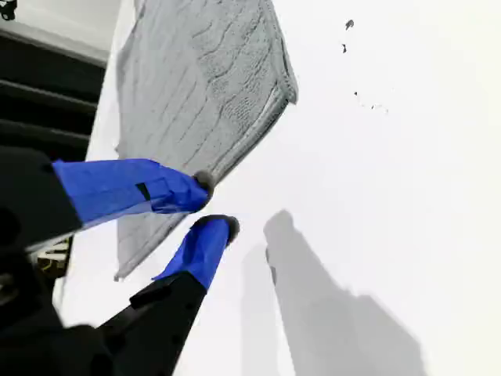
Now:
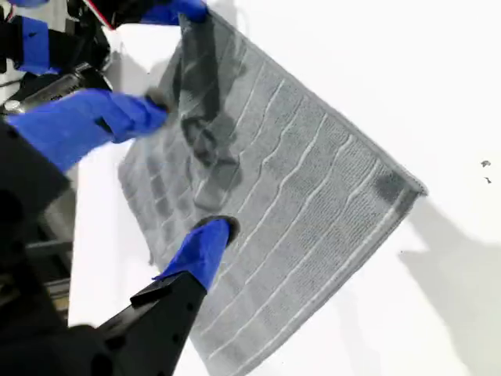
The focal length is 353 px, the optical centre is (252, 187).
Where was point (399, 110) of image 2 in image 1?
out of view
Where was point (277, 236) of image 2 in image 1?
[182, 117]
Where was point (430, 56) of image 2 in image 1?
out of view
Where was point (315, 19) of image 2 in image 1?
out of view
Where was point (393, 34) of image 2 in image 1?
out of view
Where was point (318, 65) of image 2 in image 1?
out of view
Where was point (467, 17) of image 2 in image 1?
out of view
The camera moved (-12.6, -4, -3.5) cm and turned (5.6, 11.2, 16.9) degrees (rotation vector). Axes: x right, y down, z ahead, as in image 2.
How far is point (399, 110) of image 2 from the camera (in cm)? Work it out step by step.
Same point in image 1: out of view, so can't triangulate
Depth by eye ≈ 20.4 cm
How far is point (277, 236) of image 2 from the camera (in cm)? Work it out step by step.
Same point in image 1: (182, 117)
Lens distortion: small
Corrected for the turn = (182, 117) rotated by (-5.6, -11.2, -16.9) degrees = (95, 183)
Disparity in x = 95 - 277 = -182 px
Pixels from centre = 95 - 252 = -157 px
Depth = (focal length × move right - pixels from centre × move ahead) / disparity = (353 × (-12.6) - (-157) × (-3.5)) / (-182) = (-4447.8 - 549.5) / (-182) = -4997.3 / (-182) = 27.5 cm
